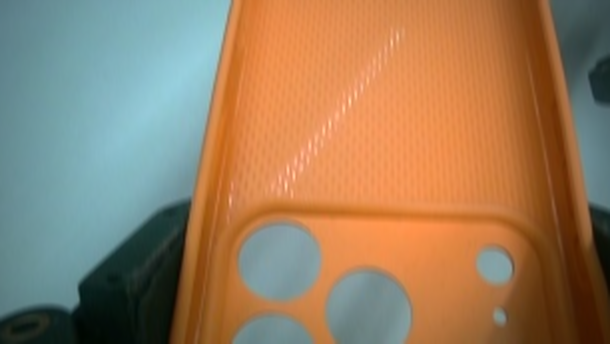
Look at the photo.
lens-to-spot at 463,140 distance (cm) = 9.4
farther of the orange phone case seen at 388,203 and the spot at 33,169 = spot at 33,169
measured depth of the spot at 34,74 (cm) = 23.6
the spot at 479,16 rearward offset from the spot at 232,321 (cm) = 3.3
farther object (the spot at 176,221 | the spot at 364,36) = spot at 364,36
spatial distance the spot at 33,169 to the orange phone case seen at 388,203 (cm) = 18.8
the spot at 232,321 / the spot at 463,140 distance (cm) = 6.1
